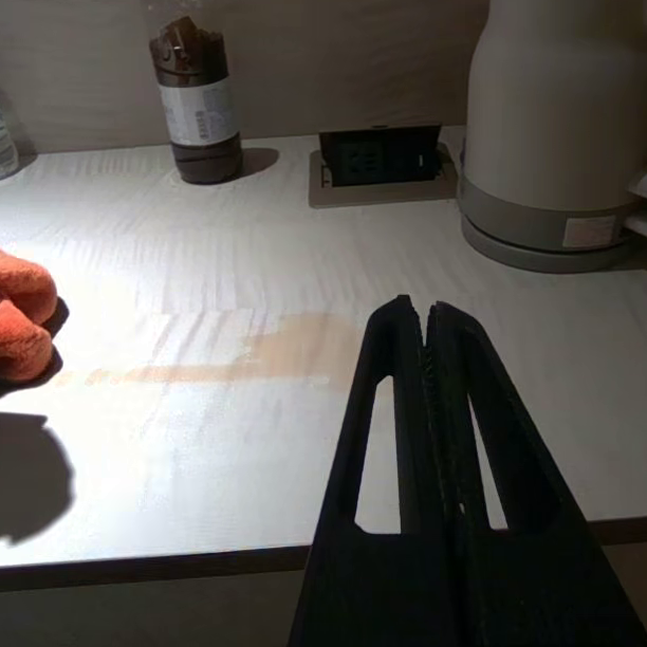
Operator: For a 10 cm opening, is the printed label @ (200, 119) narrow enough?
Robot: yes
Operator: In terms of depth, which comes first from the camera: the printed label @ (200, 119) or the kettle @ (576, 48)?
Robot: The nearer one is the kettle.
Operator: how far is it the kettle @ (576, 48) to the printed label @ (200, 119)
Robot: My estimate is 333 mm.
